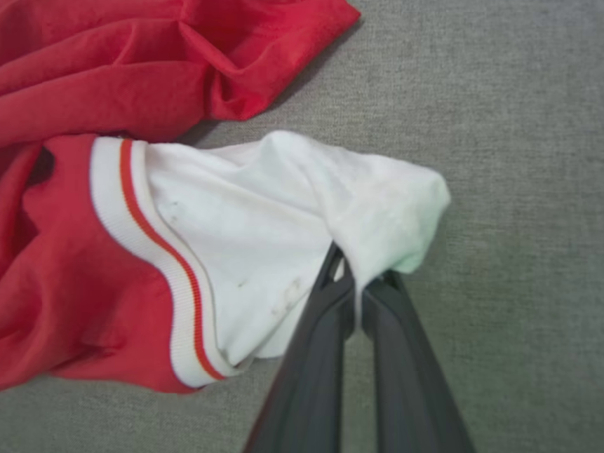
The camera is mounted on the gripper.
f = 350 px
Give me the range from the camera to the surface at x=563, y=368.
11.2cm
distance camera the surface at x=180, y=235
13.6cm
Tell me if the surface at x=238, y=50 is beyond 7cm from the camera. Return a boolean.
True
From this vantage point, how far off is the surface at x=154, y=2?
15.6cm
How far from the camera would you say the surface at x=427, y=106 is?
13.7cm
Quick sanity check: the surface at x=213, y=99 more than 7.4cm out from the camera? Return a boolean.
True
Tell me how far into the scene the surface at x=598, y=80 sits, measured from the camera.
11.7cm
